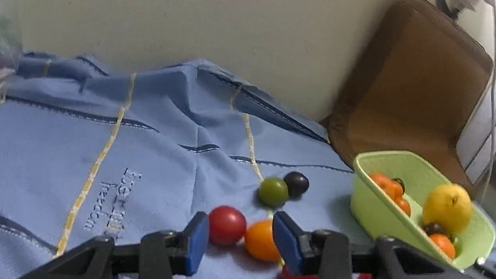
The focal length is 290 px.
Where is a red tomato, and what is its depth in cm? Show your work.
Pixel: (228, 225)
Endpoints: (227, 206), (227, 245)
Span in pixels = 245 - 206 = 39 px
Actual span ≈ 2.8 cm
Distance = focal length * actual span / span in pixels = 290 * 2.8 / 39 = 20.8 cm
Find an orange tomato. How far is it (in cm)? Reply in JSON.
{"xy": [445, 243], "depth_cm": 22.6}
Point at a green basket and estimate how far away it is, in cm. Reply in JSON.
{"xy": [373, 207], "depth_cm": 25.0}
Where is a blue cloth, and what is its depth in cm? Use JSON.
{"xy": [0, 195], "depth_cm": 15.4}
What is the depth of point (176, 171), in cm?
25.0
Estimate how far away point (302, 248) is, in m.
0.10
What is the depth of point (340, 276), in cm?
7.2
